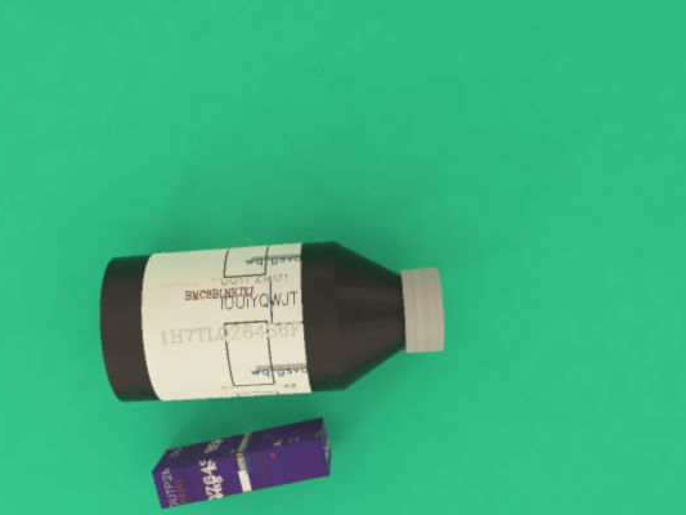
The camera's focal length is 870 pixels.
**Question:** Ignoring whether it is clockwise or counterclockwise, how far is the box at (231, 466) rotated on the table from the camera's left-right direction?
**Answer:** around 13°

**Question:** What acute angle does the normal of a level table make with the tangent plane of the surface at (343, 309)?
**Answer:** around 57°

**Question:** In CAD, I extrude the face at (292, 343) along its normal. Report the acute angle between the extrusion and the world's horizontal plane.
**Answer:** around 81°

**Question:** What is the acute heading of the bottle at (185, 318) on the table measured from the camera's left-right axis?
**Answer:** around 4°

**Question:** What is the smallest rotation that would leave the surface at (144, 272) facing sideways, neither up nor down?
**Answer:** around 35°

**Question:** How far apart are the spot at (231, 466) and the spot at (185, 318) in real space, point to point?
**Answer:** around 0.066 m

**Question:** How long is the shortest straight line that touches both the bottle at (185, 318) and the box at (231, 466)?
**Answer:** around 0.018 m

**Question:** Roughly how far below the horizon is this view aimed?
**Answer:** around 85°

